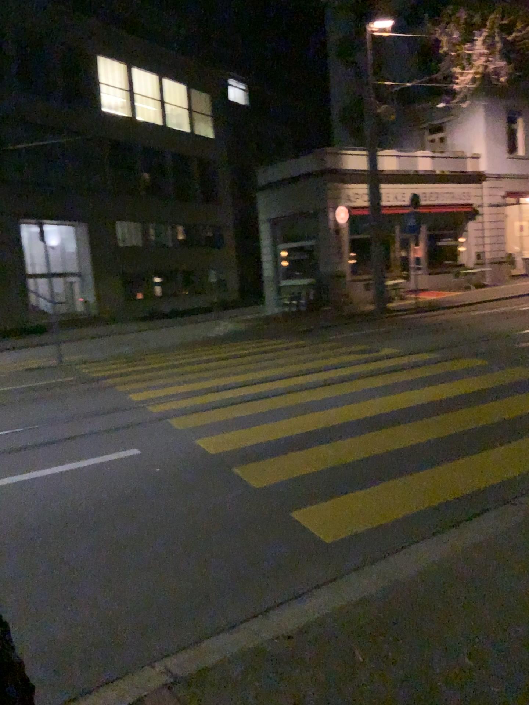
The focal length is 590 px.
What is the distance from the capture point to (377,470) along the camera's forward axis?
4.84 metres

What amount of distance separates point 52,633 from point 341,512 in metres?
2.02

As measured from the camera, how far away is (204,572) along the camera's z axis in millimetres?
3500

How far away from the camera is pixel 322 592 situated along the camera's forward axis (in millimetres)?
3170

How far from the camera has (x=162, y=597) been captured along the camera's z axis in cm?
327

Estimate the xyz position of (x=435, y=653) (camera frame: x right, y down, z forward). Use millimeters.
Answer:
(727, 1302, 2492)

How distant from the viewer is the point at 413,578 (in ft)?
10.5

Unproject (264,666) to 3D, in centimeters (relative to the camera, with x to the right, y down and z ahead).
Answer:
(1, 137, 251)

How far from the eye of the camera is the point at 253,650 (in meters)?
2.63

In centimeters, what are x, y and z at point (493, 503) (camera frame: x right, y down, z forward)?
(161, 112, 414)

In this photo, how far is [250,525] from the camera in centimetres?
407

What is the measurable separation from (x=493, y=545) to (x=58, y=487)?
3.38 metres

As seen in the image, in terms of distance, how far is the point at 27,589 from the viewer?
3.41m

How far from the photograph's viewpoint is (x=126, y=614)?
312cm
